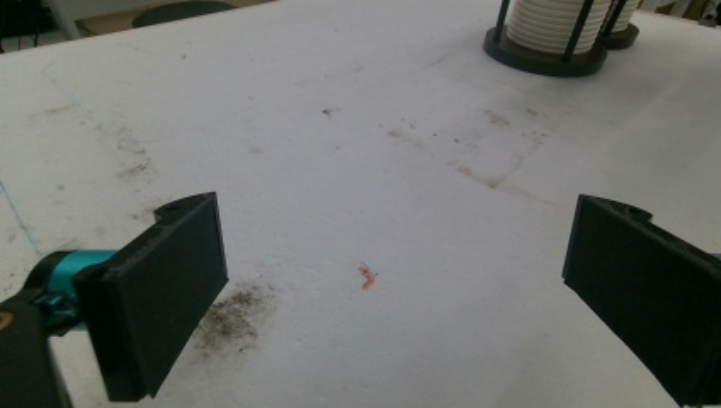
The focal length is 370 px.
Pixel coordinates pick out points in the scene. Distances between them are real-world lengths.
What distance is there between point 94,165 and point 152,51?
168mm

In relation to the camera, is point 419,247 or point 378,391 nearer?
point 378,391

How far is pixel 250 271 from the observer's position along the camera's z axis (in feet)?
0.496

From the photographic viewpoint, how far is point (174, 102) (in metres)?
0.253

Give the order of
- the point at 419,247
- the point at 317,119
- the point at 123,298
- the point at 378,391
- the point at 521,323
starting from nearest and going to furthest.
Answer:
the point at 123,298, the point at 378,391, the point at 521,323, the point at 419,247, the point at 317,119

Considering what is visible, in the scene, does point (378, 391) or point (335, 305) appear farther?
point (335, 305)

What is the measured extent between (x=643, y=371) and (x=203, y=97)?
0.281 meters

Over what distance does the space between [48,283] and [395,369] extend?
0.098m

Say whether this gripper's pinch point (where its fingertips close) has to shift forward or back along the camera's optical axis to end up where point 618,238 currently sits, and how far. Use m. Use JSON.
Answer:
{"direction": "back", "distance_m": 0.048}

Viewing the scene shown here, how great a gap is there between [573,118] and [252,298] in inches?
9.65

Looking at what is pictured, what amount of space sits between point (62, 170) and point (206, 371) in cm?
15.0

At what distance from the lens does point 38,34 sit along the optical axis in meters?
1.640

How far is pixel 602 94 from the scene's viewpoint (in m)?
0.291

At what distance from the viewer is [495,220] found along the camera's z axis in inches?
7.06

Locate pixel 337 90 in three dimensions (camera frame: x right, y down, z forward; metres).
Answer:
(-0.017, -0.085, 0.276)

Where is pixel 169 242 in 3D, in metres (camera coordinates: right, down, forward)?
(-0.039, 0.008, 0.074)

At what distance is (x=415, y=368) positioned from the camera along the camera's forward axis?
0.407ft

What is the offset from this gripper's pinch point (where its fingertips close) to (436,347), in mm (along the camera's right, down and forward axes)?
(17, 43, 16)

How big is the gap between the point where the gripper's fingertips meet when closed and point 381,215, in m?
0.065

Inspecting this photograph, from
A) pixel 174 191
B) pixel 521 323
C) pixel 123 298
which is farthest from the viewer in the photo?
pixel 174 191

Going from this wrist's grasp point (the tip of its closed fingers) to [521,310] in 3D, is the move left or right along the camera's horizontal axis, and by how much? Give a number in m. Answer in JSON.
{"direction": "right", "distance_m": 0.053}

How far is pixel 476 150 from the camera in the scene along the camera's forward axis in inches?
8.81

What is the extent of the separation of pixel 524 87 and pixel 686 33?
297 mm

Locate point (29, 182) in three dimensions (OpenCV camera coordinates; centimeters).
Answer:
(-16.8, -1.1, 18.6)

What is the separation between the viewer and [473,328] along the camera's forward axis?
13.6 centimetres

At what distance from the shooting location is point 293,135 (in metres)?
0.229

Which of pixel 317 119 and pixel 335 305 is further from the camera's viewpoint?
pixel 317 119
